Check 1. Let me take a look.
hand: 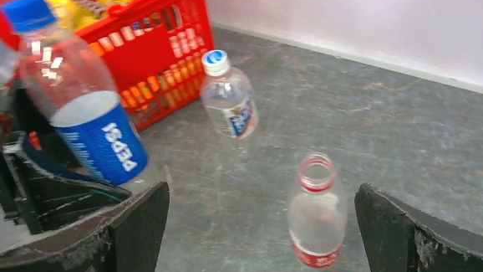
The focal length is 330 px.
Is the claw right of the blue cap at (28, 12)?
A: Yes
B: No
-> A
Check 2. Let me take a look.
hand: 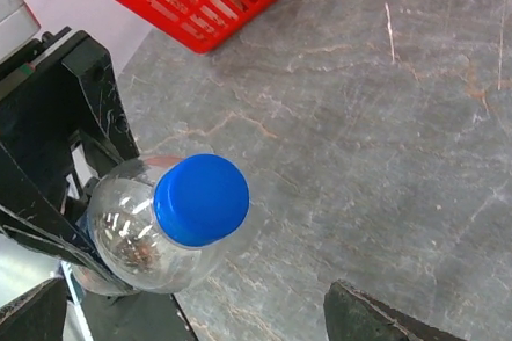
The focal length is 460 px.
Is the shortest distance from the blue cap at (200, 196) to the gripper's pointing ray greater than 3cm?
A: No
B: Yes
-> A
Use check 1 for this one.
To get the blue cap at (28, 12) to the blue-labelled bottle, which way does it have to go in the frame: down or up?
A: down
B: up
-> A
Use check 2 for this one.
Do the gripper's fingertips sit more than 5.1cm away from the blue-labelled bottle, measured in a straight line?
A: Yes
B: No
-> B
